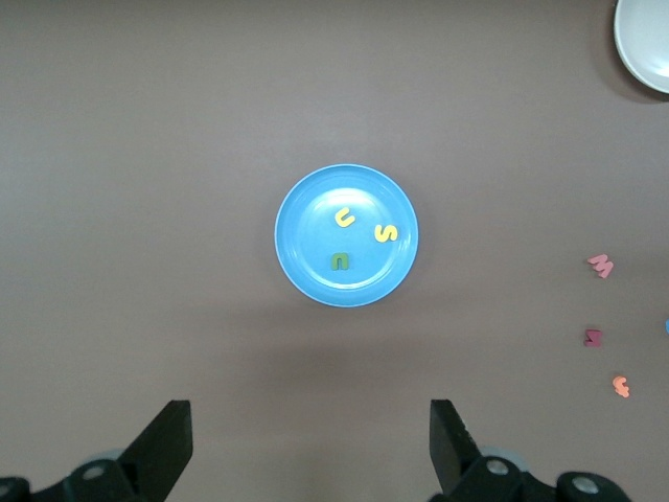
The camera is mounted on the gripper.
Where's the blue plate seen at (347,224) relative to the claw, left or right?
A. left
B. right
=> B. right
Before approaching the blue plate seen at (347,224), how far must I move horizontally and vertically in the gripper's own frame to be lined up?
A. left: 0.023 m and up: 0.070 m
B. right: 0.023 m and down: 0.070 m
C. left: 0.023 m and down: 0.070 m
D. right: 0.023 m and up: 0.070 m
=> D. right: 0.023 m and up: 0.070 m
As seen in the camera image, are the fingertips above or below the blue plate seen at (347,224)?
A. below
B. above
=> A. below
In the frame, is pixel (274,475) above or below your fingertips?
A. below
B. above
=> A. below
